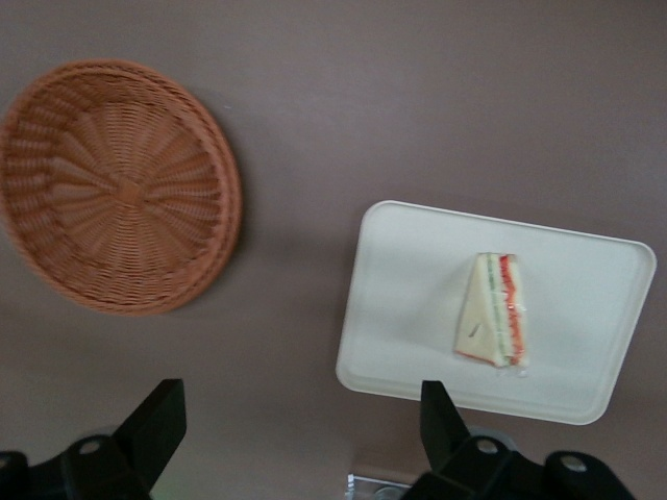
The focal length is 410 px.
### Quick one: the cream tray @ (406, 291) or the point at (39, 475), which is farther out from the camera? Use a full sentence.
Of the point at (39, 475) and the cream tray @ (406, 291), the one farther from the camera is the cream tray @ (406, 291).

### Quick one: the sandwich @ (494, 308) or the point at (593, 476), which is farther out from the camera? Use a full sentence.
Of the point at (593, 476) and the sandwich @ (494, 308), the one farther from the camera is the sandwich @ (494, 308).

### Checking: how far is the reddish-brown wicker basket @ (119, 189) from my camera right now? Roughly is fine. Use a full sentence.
The reddish-brown wicker basket @ (119, 189) lies at roughly 50 cm from the camera.

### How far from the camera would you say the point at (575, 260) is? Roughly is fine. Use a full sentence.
The range from the camera to the point at (575, 260) is 52 cm.

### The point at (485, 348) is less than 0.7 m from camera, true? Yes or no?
yes

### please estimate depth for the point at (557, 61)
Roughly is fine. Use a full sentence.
The z-distance from the camera to the point at (557, 61) is 47 cm.

